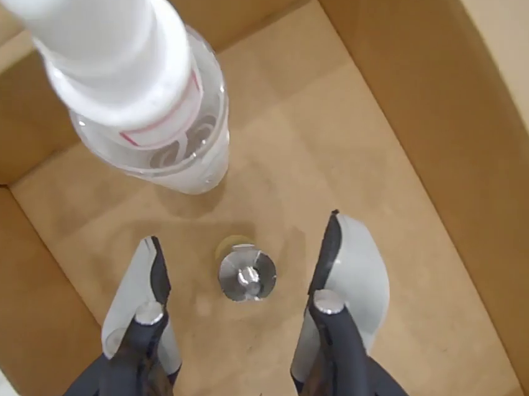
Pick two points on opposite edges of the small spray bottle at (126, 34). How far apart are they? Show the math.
Real size ≈ 2.6 cm
Opposite edges: (50, 81), (172, 7)
Size in the image = √((172 − 50)² + (81 − 7)²) = 143 px
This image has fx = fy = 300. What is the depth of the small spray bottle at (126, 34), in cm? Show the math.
Depth = focal length × real size / size in the image = 300 × 2.6 / 143 = 5.5 cm
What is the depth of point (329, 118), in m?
0.164
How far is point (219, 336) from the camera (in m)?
0.172
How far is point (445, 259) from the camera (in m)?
0.173
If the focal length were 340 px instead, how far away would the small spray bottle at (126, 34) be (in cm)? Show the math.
Depth = focal length × real size / size in the image = 340 × 2.6 / 143 = 6.2 cm
